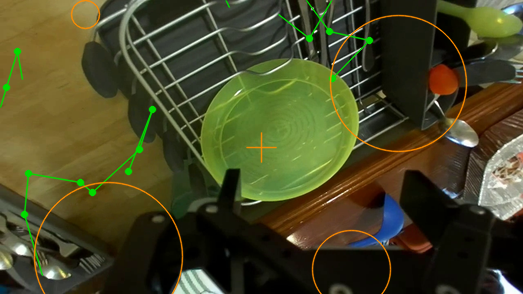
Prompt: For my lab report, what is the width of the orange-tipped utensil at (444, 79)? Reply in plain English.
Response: Measured across, the orange-tipped utensil at (444, 79) comes to 1.4 in.

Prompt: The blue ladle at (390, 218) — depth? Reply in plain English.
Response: The range from the camera to the blue ladle at (390, 218) is 19.4 in.

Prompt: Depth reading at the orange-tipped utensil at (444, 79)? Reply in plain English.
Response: The camera sees the orange-tipped utensil at (444, 79) at a depth of 13.8 in.

